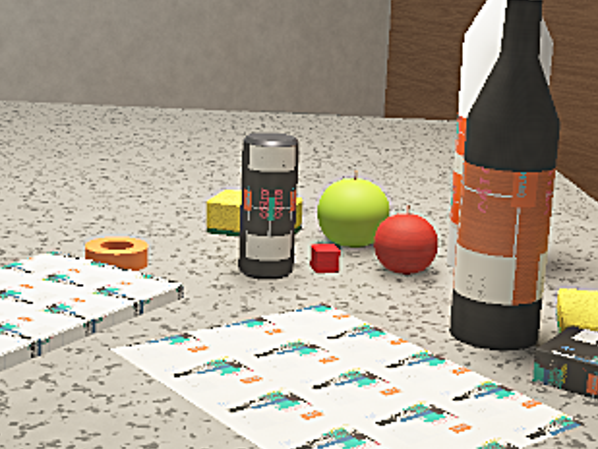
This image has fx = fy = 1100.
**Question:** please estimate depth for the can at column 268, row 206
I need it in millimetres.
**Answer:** I'd say 1024mm.

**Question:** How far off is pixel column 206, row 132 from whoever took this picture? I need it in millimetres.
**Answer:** About 1775mm from the camera.

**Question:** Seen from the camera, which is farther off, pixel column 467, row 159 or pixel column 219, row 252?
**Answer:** Pixel column 219, row 252, it's more distant.

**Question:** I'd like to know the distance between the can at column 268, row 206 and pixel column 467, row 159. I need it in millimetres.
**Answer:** About 223mm apart.

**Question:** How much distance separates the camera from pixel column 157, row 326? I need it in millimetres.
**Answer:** Close to 917mm.

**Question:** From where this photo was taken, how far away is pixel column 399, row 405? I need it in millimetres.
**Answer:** It's about 780mm away.

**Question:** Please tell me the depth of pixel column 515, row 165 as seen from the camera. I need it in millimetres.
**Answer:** Maybe 851mm.

